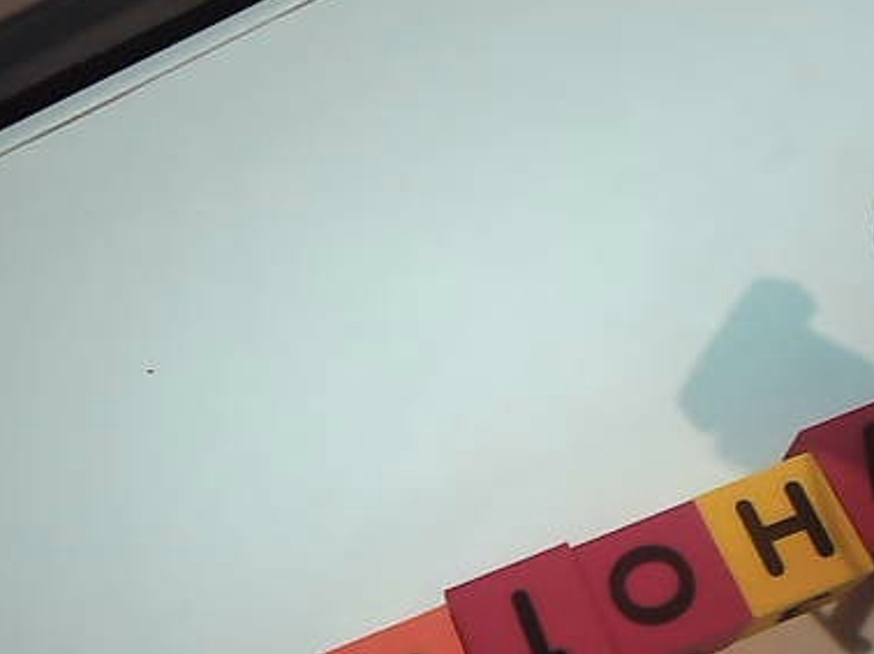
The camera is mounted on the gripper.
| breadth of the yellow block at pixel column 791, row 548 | 4.9 cm |
